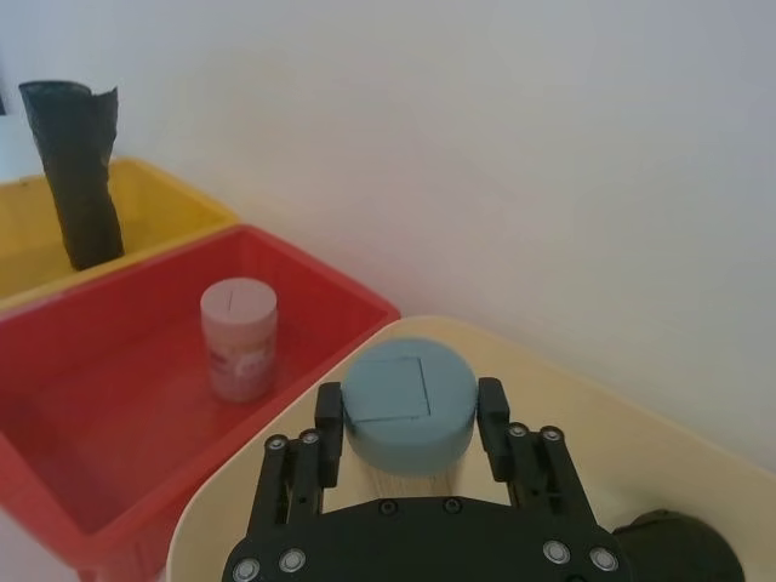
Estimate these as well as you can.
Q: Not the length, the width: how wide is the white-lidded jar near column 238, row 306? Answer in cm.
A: 4.4cm
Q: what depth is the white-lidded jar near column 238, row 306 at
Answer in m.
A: 0.318m
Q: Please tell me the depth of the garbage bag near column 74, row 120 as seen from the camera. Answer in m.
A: 0.360m
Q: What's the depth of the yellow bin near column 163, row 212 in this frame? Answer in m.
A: 0.489m
